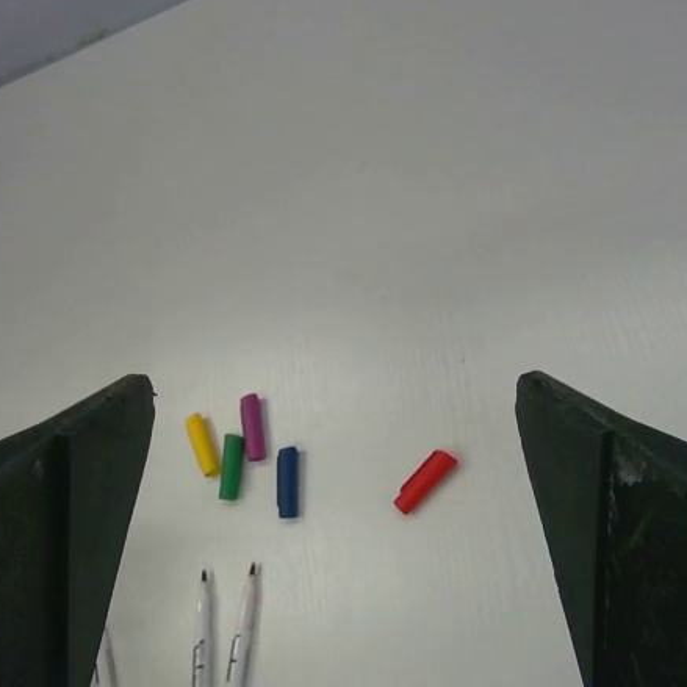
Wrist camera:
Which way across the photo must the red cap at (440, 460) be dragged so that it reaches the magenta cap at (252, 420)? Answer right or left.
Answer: Left
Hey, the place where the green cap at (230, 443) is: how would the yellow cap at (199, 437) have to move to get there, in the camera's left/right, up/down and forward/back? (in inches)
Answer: 0.9 inches right, 0.1 inches down and 0.4 inches back
